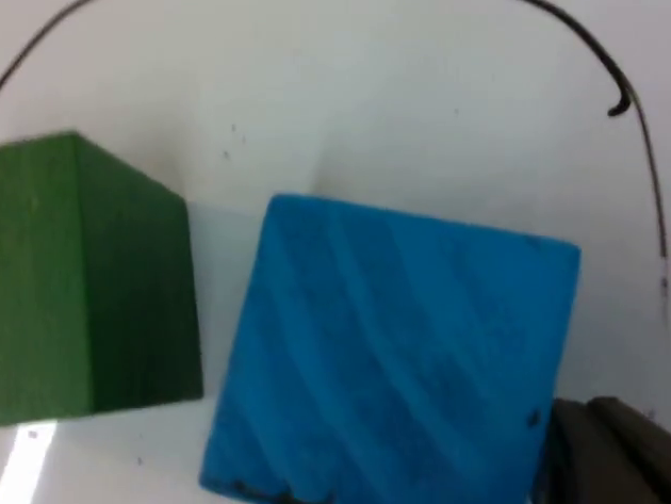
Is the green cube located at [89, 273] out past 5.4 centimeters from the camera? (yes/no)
yes

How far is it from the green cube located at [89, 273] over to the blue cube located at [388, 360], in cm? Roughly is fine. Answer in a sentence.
The blue cube located at [388, 360] lies at a distance from the green cube located at [89, 273] of about 5 centimeters.

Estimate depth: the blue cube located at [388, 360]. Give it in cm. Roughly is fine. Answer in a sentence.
The picture puts the blue cube located at [388, 360] at a depth of 10 centimeters.

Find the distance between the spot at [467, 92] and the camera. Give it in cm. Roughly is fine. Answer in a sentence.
From the viewpoint of this photo, the spot at [467, 92] is 16 centimeters away.

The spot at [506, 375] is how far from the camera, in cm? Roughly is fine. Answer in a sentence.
The range from the camera to the spot at [506, 375] is 10 centimeters.

